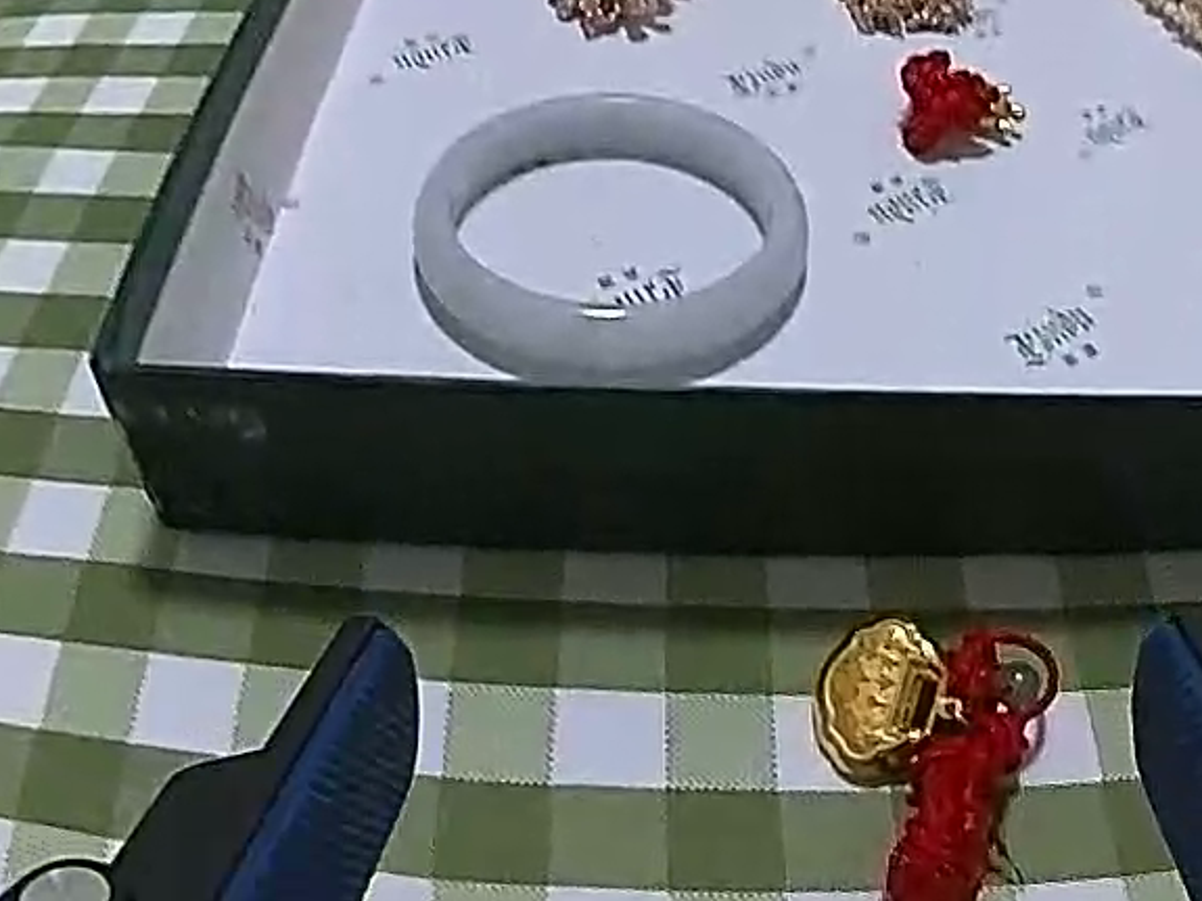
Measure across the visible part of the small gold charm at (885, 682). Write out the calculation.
Actual span ~ 2.1 cm
Edges: (836, 769), (917, 627)
Span in the image = sqrt((917 - 836)**2 + (769 - 627)**2) = 163 px
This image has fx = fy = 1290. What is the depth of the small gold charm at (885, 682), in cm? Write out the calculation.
Depth = focal length * actual span / span in the image = 1290 * 2.1 / 163 = 16.6 cm
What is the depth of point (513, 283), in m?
0.206
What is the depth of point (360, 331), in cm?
20.6
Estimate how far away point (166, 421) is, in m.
0.156
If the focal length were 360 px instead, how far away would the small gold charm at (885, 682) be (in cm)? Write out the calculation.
Depth = focal length * actual span / span in the image = 360 * 2.1 / 163 = 4.6 cm
